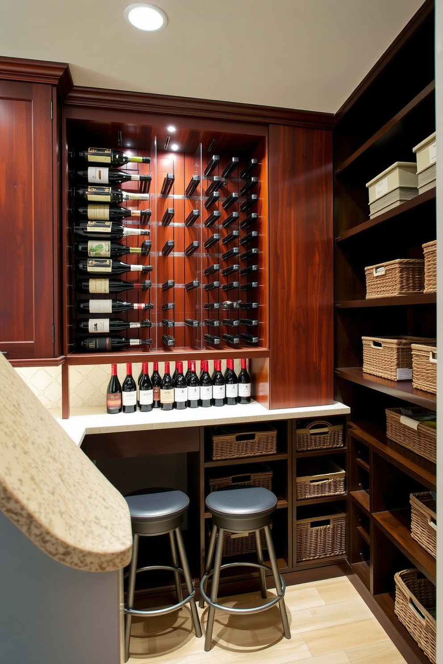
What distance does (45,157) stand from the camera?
194cm

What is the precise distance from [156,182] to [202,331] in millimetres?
930

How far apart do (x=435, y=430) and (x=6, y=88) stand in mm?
2461

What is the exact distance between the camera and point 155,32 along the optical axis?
1640mm

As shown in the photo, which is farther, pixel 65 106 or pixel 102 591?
pixel 65 106

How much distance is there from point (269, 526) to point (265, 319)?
1.07 meters

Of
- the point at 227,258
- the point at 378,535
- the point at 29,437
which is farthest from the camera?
the point at 227,258

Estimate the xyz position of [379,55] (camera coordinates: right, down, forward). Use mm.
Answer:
(713, -1248, 1831)

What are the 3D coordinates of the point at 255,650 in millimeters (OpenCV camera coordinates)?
(155, 1451, 1848)

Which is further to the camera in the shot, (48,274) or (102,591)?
(48,274)

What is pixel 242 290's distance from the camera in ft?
8.54

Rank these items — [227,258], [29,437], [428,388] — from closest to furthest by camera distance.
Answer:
1. [29,437]
2. [428,388]
3. [227,258]

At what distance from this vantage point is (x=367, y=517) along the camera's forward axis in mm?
2355

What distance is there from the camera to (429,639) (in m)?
1.62

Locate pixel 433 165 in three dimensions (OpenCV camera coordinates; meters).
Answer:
(0.83, -0.65, 1.59)

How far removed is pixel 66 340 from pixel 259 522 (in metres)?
1.30

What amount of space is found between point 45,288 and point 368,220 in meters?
1.75

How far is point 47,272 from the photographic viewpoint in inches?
77.1

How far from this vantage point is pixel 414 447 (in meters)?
1.88

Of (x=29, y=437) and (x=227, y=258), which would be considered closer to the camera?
(x=29, y=437)

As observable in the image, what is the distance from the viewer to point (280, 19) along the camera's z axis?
1.59 metres

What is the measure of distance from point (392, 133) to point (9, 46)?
68.3 inches

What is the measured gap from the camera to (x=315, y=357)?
2369 mm
